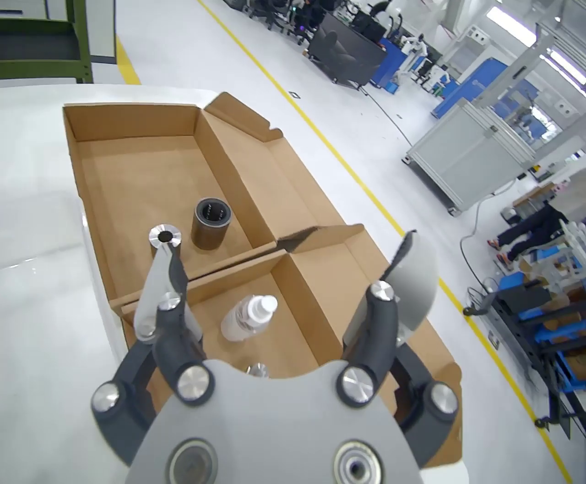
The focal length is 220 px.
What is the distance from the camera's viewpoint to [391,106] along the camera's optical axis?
388.4 centimetres

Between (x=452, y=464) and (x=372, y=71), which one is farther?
(x=372, y=71)

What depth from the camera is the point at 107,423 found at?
60 mm

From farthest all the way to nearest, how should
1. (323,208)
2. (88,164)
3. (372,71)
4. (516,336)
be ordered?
(372,71) > (516,336) > (323,208) > (88,164)

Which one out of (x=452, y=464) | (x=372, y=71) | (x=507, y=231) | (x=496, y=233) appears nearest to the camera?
(x=452, y=464)

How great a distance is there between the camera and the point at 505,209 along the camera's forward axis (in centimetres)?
318.7

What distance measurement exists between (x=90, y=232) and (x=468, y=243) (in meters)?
2.918

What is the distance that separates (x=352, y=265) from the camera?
0.448 meters

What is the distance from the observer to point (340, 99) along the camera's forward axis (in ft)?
9.187

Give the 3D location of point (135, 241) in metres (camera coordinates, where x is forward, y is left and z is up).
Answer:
(0.314, 0.218, -0.008)

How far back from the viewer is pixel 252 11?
3.063 metres

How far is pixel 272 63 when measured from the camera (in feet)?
8.010

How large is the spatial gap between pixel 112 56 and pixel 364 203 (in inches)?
79.90

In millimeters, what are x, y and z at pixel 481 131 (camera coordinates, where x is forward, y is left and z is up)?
(2034, -1968, 1047)

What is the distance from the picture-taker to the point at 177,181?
1.284 feet

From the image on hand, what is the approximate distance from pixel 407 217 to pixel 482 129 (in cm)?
126.7

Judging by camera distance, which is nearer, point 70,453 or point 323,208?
point 70,453

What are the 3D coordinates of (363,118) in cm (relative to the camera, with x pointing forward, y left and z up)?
(278.6, -101.9, 152.6)

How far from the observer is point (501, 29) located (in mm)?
4708

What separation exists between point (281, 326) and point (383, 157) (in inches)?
100.04

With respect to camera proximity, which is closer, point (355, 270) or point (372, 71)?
point (355, 270)

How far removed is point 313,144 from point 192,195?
5.475 feet

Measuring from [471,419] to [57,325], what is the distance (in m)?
1.788
